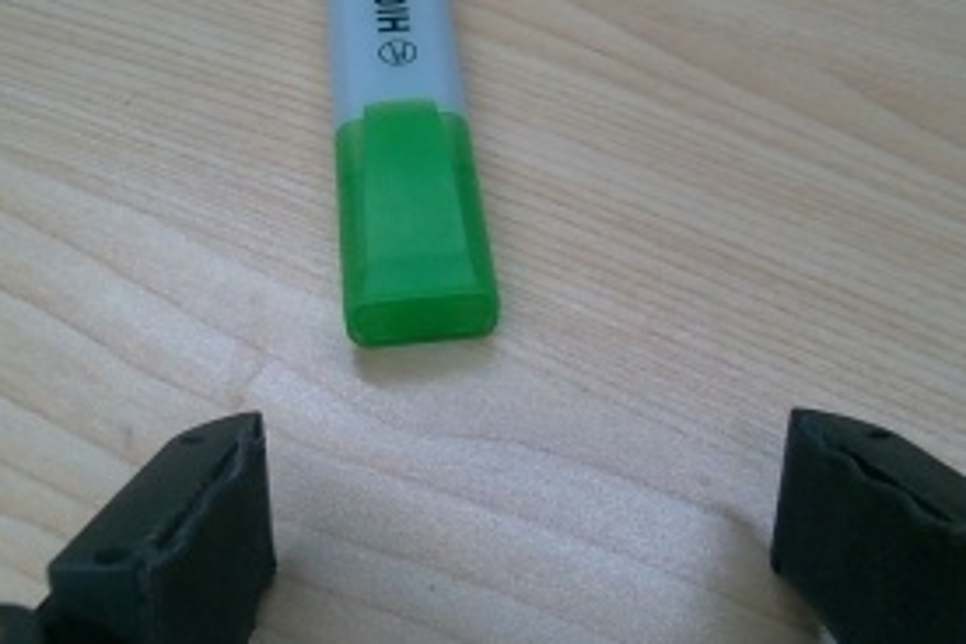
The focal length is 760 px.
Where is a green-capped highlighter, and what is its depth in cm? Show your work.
Pixel: (414, 236)
Endpoints: (336, 165), (472, 157)
Apparent size = √((472 - 336)² + (165 - 157)²) = 136 px
Real size ≈ 2.3 cm
Depth = focal length × real size / apparent size = 760 × 2.3 / 136 = 12.9 cm
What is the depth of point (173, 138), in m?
0.150
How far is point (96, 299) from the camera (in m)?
0.131
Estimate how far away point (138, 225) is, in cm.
13.9
